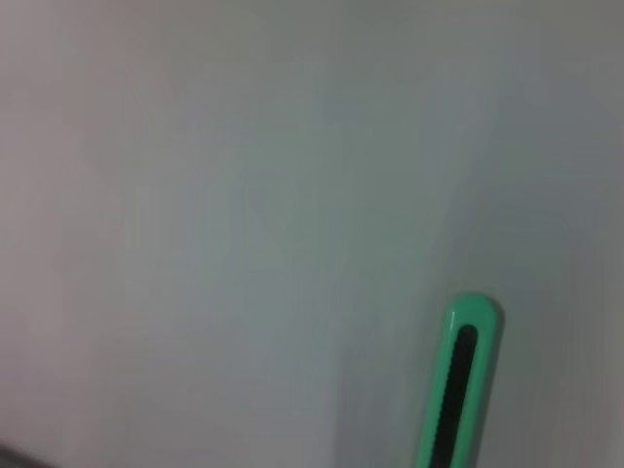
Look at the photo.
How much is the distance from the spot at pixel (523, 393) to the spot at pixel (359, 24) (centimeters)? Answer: Going straight from the spot at pixel (523, 393) to the spot at pixel (359, 24) covers 13.2 cm.
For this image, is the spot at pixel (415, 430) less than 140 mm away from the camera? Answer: No.
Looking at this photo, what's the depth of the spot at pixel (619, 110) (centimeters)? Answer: The camera is separated from the spot at pixel (619, 110) by 18.9 cm.
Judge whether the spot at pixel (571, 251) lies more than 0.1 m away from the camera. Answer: Yes.
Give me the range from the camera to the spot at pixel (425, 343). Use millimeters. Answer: The depth of the spot at pixel (425, 343) is 198 mm.
